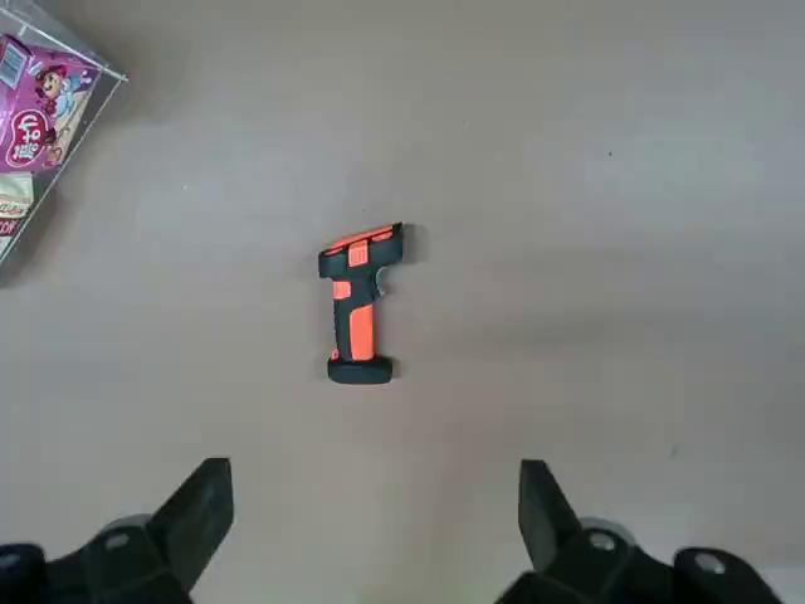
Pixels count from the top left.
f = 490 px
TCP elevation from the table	0.456 m.
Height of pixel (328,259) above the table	0.050 m.
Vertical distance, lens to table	0.601 m.
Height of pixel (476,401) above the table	0.000 m.
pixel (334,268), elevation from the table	0.051 m.
